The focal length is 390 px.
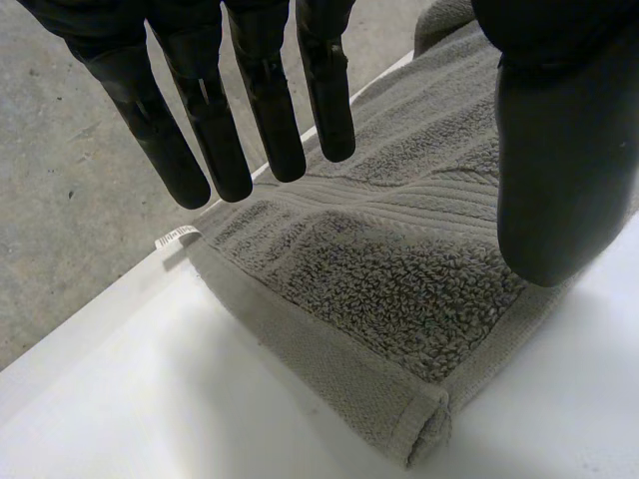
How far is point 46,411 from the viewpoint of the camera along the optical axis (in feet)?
0.740

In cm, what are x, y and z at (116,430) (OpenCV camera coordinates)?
(-8.9, 8.2, 17.0)

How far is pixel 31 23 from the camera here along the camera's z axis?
15.06 inches

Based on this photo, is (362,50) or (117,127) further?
(362,50)

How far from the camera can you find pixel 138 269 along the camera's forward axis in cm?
41.9

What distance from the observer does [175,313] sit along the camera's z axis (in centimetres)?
25.1

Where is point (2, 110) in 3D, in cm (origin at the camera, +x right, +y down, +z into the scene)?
(-30.4, -12.7, 37.1)

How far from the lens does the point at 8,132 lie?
374 millimetres

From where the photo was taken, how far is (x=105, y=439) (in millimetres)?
168

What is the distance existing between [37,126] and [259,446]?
41.6cm

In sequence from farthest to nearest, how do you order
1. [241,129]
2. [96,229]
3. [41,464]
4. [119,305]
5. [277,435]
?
[241,129]
[96,229]
[119,305]
[41,464]
[277,435]

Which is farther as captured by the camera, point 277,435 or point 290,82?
point 290,82

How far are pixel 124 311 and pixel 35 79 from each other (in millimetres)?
261

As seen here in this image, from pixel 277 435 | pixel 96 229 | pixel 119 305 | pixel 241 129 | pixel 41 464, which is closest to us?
pixel 277 435

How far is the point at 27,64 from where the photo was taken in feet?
1.252

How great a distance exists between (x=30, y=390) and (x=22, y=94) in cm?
28.5

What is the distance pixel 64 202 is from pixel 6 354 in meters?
0.159

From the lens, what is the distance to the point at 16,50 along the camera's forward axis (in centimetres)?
37.7

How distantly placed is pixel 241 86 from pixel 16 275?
0.335 meters

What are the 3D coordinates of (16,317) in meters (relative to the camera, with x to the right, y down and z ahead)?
(-0.300, 0.074, 0.383)

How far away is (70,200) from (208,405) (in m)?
0.352

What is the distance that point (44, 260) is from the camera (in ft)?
1.295

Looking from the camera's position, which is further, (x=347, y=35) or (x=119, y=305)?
(x=347, y=35)
